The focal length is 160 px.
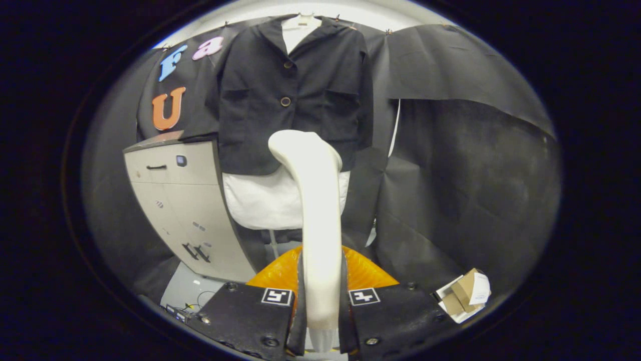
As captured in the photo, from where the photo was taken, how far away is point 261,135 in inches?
12.78

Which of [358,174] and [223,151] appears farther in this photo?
[358,174]

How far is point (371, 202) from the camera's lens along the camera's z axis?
104.5 cm

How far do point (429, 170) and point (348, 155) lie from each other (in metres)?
0.574

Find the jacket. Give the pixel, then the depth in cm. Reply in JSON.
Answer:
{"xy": [290, 95], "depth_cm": 30.8}

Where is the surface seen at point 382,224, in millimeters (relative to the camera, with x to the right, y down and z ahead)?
(399, 331, 1041)

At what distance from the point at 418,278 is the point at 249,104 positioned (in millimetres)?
1231

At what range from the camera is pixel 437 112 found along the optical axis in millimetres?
562

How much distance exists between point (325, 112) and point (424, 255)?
95.3cm

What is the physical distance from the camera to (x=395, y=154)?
93.5cm

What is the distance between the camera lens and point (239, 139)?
31.3 centimetres

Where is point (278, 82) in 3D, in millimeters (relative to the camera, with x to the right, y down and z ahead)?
(-107, -263, 291)

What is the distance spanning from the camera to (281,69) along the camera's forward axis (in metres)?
0.277

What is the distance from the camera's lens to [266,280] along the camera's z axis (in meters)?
0.080

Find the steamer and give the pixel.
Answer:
(313,200)

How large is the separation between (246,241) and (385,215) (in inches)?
33.68

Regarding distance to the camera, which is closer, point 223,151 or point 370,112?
point 223,151

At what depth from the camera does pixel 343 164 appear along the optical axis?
1.289ft

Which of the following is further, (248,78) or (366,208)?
(366,208)
